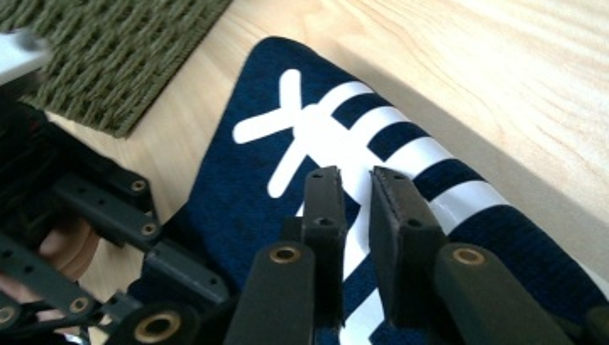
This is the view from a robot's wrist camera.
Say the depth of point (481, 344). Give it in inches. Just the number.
2
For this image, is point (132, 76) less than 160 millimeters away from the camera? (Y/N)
N
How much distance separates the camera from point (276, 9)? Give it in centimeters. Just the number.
24
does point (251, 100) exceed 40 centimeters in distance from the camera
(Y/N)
N
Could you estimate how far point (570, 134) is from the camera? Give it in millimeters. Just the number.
121
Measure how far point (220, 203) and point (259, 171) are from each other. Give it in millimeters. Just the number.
26
